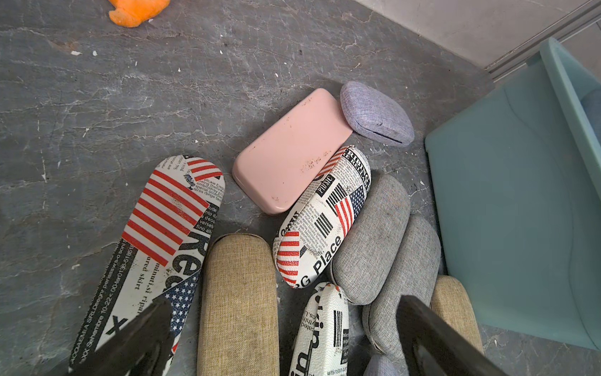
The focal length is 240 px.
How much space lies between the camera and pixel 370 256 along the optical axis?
25.2cm

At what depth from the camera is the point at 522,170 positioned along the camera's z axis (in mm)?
282

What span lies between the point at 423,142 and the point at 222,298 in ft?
1.297

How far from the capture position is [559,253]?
0.811 ft

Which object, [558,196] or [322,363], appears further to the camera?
[558,196]

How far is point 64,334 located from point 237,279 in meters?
0.118

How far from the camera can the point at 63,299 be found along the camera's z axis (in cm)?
15.9

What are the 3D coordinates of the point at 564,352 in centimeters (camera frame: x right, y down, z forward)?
(43.5, 25.5, 43.3)

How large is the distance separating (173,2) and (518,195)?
17.65 inches

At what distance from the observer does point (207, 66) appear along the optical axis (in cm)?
26.6

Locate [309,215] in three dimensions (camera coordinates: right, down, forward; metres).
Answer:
(0.008, 0.024, 0.228)

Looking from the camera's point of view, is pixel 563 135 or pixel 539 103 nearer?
pixel 563 135

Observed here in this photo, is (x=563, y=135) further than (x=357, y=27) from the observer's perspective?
No

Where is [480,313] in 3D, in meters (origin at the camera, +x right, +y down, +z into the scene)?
(0.218, 0.143, 0.311)

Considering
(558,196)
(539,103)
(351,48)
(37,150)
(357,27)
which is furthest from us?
(357,27)

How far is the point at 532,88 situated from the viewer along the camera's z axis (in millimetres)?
285

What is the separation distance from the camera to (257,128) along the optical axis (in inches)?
10.76

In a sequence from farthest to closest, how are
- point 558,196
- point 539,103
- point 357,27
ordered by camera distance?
point 357,27 → point 539,103 → point 558,196

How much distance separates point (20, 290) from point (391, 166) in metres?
0.402

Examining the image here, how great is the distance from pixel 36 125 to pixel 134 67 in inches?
3.71

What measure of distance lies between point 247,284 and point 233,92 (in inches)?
7.81

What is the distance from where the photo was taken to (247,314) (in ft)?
0.594

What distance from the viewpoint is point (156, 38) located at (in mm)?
246
